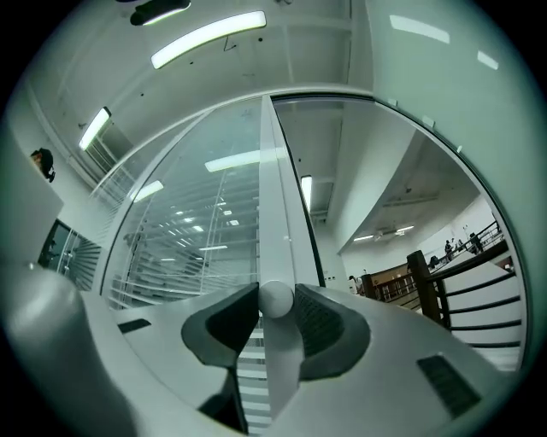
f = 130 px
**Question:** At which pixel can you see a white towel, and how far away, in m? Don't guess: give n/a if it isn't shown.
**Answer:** n/a

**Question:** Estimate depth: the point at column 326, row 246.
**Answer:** about 3.74 m

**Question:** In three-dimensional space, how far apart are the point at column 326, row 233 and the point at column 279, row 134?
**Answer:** about 4.05 m

